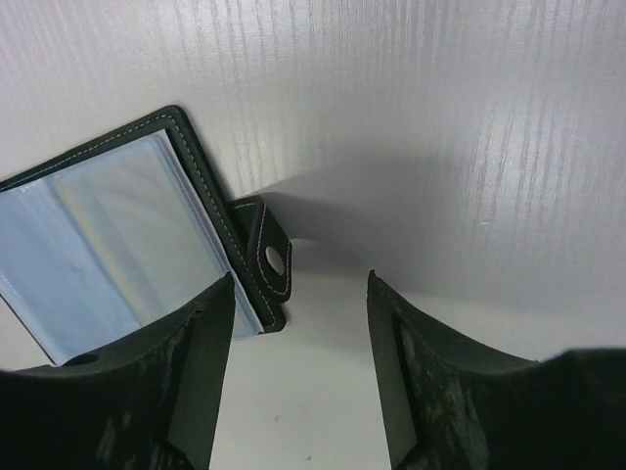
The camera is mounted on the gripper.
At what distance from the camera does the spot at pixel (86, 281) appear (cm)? From the viewpoint of this photo, the spot at pixel (86, 281) is 18.2 centimeters away.
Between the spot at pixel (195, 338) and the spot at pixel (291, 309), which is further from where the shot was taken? As for the spot at pixel (291, 309) and the spot at pixel (195, 338), the farther away is the spot at pixel (291, 309).
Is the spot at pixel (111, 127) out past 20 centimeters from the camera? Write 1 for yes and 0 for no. 0
